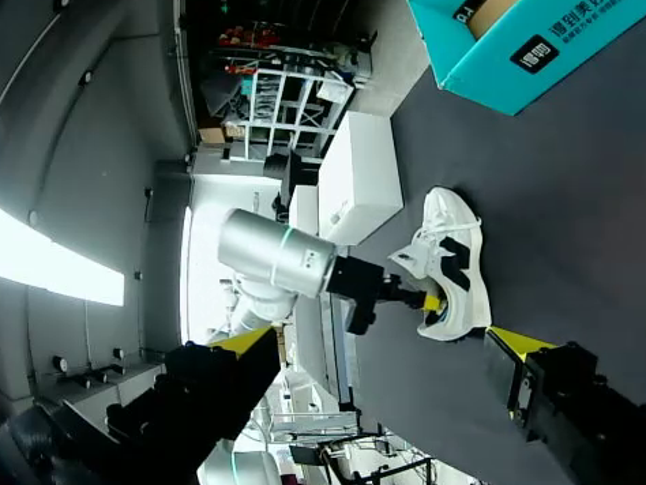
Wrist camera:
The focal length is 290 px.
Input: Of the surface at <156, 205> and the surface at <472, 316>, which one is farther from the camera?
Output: In this photo, of the surface at <472, 316> and the surface at <156, 205>, the more distant one is the surface at <156, 205>.
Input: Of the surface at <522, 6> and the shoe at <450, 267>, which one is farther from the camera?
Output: In this photo, of the shoe at <450, 267> and the surface at <522, 6>, the more distant one is the shoe at <450, 267>.
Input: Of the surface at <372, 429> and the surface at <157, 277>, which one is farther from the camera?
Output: In this photo, of the surface at <157, 277> and the surface at <372, 429>, the more distant one is the surface at <157, 277>.
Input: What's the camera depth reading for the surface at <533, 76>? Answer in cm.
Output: As far as I can tell, the surface at <533, 76> is 26.3 centimeters from the camera.
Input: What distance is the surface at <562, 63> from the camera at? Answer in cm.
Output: The depth of the surface at <562, 63> is 22.2 centimeters.
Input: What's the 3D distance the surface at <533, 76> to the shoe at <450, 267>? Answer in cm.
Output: The surface at <533, 76> and the shoe at <450, 267> are 33.1 centimeters apart.
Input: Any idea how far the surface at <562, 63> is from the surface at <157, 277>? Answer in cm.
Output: The distance from the surface at <562, 63> to the surface at <157, 277> is 551.1 centimeters.
